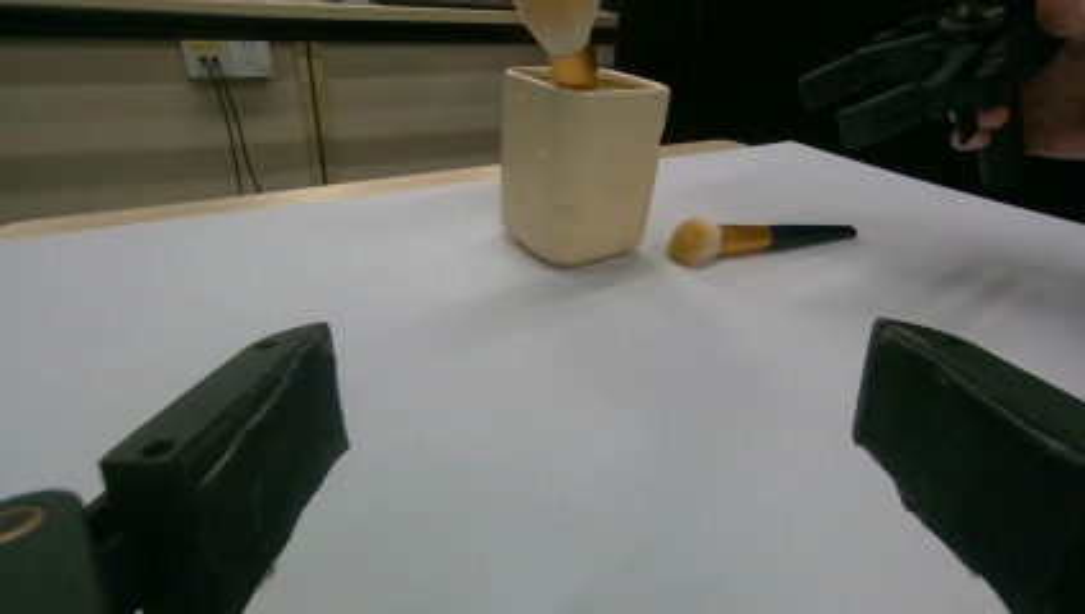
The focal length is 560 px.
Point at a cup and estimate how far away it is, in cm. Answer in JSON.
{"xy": [577, 134], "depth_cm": 30.7}
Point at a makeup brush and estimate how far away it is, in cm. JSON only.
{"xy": [574, 55], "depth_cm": 28.5}
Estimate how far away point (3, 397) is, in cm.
22.5
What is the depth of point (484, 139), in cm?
169.0
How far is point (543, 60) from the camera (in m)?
1.66
